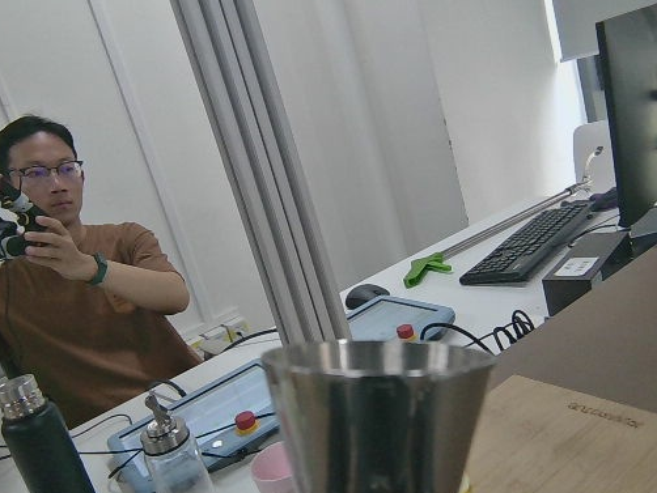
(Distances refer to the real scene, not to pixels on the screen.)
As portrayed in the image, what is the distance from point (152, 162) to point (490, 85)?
4.649 feet

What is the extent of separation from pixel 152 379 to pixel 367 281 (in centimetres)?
57.3

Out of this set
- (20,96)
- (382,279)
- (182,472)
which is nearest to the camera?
(182,472)

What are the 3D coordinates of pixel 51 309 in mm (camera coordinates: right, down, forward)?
(-651, 148, 1425)

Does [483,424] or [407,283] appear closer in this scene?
[483,424]

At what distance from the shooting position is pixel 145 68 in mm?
2366

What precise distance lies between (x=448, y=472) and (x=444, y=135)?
2.39m

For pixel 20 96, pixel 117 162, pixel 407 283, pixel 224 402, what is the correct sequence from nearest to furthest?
pixel 224 402
pixel 407 283
pixel 20 96
pixel 117 162

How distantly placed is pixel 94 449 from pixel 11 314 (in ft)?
1.81

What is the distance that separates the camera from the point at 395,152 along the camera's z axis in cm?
260.7

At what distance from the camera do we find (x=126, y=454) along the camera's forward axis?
0.92 metres

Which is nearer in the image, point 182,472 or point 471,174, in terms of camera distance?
point 182,472

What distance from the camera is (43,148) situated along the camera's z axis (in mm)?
1363

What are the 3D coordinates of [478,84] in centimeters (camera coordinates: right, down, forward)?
(61.4, -66.6, 251.0)

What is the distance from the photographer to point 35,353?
1.41m

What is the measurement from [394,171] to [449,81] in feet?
1.46

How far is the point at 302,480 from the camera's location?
0.11 metres

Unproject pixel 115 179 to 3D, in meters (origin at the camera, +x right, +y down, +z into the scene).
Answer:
(-0.810, -0.254, 2.316)

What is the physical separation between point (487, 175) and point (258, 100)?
2.17m

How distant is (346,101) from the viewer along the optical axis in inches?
105.48

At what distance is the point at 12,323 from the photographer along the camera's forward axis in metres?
1.40

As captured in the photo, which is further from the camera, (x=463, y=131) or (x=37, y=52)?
(x=463, y=131)

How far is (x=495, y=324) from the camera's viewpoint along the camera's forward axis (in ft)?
3.43
